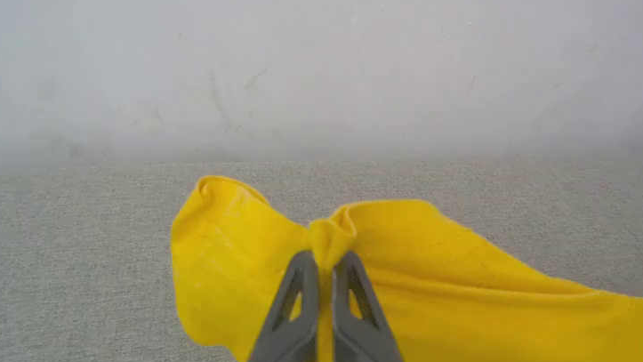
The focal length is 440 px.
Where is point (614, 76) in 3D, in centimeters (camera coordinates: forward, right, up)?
(46.3, 31.8, 11.4)

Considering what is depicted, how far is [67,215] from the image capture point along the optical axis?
29.5cm

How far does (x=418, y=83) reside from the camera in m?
0.448

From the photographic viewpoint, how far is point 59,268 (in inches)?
10.37

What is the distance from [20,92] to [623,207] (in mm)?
544

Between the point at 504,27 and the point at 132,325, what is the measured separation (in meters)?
0.390

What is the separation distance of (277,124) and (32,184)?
0.231m

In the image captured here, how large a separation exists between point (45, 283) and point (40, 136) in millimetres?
262

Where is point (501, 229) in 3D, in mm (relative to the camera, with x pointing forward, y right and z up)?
(315, 131, -36)

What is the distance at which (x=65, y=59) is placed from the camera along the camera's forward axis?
1.304 ft

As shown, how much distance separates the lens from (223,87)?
0.433 m

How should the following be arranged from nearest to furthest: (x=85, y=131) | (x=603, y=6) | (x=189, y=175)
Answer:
(x=189, y=175), (x=603, y=6), (x=85, y=131)

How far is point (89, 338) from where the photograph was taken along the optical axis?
23.2cm

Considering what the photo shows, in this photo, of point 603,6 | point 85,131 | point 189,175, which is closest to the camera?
point 189,175

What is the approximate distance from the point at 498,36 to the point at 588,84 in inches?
5.44

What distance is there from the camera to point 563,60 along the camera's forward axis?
0.442m

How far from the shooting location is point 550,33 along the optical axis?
0.416 meters

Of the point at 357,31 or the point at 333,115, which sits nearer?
the point at 357,31

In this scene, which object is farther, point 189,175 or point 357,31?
point 357,31

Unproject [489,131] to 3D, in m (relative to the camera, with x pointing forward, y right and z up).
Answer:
(0.507, 0.196, 0.058)

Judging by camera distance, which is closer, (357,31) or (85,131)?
(357,31)

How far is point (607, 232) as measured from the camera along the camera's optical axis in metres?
0.321

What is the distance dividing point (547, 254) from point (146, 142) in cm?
39.8
